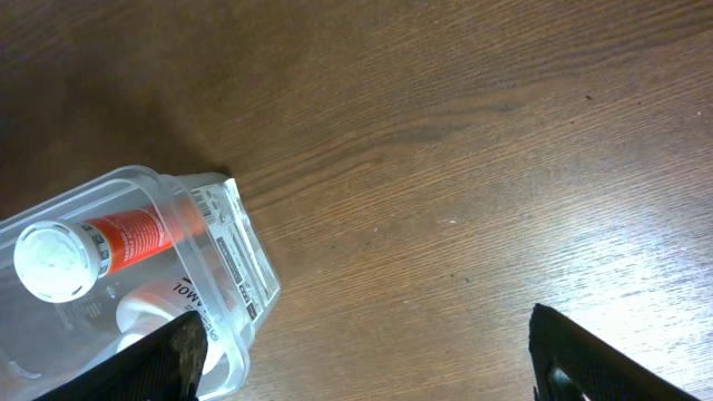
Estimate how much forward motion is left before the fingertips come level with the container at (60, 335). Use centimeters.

17.2 centimeters.

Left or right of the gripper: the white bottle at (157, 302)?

Left.

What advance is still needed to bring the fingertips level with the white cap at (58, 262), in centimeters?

4.8 centimeters.

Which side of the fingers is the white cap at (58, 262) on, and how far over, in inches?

Left by 4.7 inches.

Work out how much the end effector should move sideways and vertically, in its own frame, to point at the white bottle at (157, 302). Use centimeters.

Left by 10.6 centimeters, down by 6.0 centimeters.

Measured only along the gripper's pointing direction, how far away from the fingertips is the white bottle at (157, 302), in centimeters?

8.1 centimeters.

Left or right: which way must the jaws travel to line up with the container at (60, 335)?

Left.

